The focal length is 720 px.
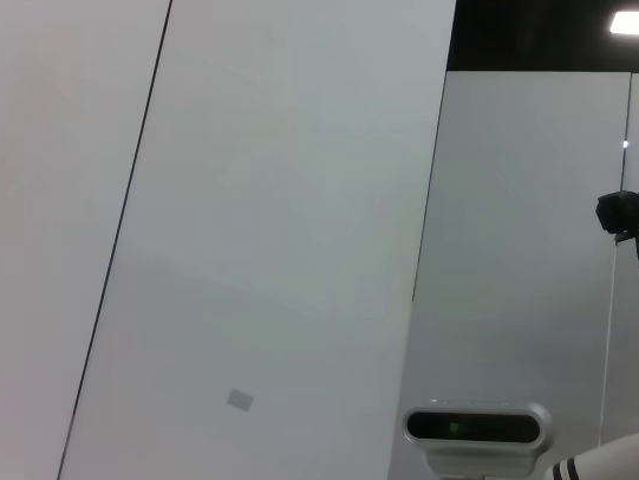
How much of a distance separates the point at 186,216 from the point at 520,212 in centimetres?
63.0

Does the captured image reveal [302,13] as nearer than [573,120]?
Yes

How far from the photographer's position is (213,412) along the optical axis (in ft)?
2.79

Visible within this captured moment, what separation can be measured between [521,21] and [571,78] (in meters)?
1.61

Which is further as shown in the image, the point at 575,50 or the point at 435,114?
the point at 575,50

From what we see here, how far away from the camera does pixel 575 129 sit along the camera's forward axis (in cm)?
128.3

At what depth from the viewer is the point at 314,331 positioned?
2.885 feet

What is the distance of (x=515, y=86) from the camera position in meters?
1.32

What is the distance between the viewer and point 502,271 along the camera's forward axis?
1232mm

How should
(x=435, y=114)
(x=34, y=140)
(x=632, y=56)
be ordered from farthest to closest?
(x=632, y=56)
(x=435, y=114)
(x=34, y=140)

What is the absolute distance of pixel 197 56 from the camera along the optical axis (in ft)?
3.05

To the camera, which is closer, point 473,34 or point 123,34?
point 123,34

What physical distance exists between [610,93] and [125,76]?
862 millimetres

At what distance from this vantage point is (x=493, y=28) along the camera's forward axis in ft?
9.15

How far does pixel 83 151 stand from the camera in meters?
0.79

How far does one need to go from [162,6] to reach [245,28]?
0.11 m

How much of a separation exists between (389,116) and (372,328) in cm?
27.5

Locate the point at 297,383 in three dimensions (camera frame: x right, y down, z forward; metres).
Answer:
(-0.027, 0.174, 0.866)

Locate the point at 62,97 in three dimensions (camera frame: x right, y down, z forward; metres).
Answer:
(-0.263, -0.146, 0.746)

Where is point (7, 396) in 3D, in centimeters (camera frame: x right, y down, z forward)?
(-31.7, 16.0, 73.4)

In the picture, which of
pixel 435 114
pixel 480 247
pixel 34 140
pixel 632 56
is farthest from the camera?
pixel 632 56

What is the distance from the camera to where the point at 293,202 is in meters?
0.91

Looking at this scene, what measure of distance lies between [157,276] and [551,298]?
0.68 m
